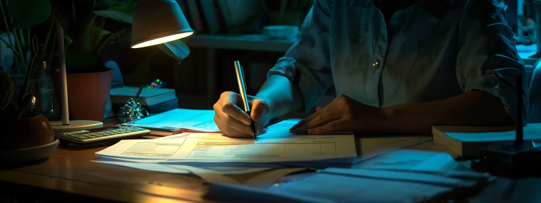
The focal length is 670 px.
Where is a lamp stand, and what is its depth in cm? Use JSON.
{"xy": [64, 94], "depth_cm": 109.0}
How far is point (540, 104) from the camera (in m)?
1.28
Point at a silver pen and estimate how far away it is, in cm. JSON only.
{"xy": [244, 93], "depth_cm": 108.9}
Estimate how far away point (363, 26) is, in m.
1.28
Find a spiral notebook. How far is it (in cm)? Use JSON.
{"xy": [142, 97], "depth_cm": 126.3}
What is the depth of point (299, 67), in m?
1.34
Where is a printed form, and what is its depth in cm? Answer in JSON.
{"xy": [232, 148], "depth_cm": 94.4}
